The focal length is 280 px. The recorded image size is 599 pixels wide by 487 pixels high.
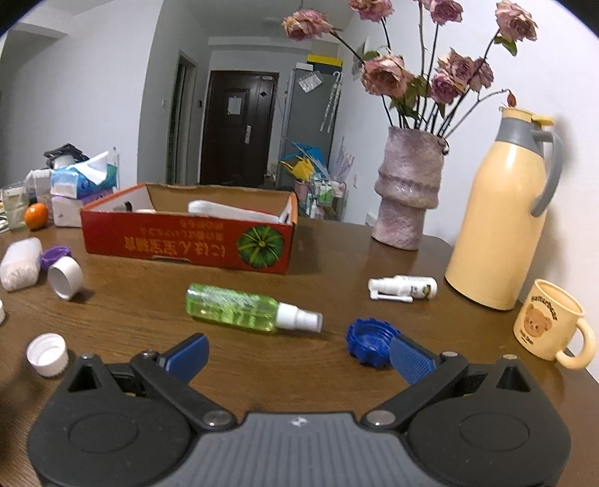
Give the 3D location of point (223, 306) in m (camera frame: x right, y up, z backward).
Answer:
(-0.069, -0.033, -0.244)

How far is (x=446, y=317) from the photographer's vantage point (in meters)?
0.320

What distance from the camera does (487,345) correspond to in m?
0.270

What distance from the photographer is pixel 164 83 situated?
2358mm

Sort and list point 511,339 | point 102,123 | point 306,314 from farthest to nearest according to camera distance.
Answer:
point 102,123, point 511,339, point 306,314

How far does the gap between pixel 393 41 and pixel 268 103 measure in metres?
3.375

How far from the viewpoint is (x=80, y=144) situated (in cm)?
202.4

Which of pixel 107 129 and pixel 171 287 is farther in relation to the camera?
pixel 107 129

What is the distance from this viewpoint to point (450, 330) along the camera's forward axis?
0.960 ft

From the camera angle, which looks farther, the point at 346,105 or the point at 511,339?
the point at 346,105

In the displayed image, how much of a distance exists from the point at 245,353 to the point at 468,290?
33.7cm

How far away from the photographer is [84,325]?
0.688 ft

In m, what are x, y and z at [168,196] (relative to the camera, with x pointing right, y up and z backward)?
(-0.276, 0.156, -0.524)

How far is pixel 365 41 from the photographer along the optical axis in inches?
62.14

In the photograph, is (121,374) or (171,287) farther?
(171,287)

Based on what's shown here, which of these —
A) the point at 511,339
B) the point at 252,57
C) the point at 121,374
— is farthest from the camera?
the point at 252,57

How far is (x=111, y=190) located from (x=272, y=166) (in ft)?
13.845

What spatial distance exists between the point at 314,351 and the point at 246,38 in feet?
15.947

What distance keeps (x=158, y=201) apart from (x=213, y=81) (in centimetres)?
449.2

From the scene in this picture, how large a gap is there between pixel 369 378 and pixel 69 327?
28.9 centimetres

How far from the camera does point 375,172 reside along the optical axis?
1.451 metres

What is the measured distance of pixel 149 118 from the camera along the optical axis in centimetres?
228.2

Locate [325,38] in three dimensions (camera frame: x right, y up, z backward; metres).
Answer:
(0.323, 3.024, -2.675)
